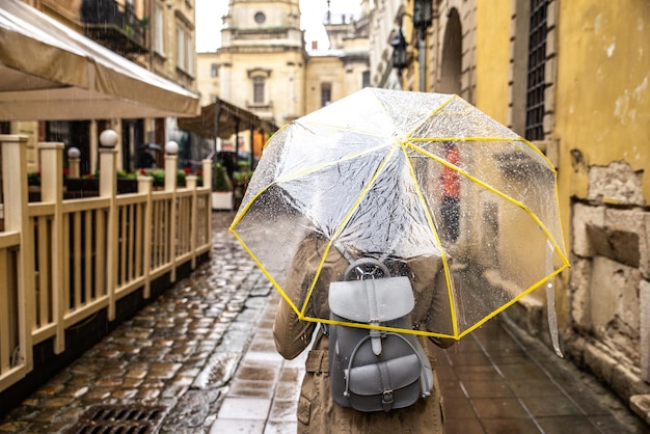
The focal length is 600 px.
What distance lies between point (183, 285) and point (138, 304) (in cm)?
149

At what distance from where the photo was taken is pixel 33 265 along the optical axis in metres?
4.40

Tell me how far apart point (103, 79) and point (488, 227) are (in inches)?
172

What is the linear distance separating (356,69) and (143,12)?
35150mm

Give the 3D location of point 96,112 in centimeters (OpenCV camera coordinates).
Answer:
(-314, -143, 830)

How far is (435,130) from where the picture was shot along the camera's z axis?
224 cm

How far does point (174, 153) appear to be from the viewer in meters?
9.11

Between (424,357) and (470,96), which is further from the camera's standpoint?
(470,96)

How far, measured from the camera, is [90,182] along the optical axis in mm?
8008

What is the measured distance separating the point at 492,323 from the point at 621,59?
10.9 feet

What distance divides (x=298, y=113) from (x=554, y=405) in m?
50.0

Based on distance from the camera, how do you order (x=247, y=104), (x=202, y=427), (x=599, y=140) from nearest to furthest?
(x=202, y=427), (x=599, y=140), (x=247, y=104)

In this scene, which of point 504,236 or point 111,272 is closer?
point 504,236

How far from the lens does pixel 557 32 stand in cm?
580

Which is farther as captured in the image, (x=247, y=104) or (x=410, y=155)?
(x=247, y=104)

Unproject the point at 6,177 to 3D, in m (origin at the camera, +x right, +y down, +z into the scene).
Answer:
(-2.14, -0.27, 4.07)

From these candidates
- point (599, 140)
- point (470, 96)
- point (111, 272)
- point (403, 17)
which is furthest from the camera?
point (403, 17)

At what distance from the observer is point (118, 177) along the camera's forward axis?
32.4 feet

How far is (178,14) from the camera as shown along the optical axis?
2759 centimetres

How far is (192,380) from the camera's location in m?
4.71

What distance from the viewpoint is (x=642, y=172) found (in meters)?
4.10

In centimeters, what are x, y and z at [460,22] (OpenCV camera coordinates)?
(236, -340, 1055)

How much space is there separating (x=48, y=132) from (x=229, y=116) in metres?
4.99
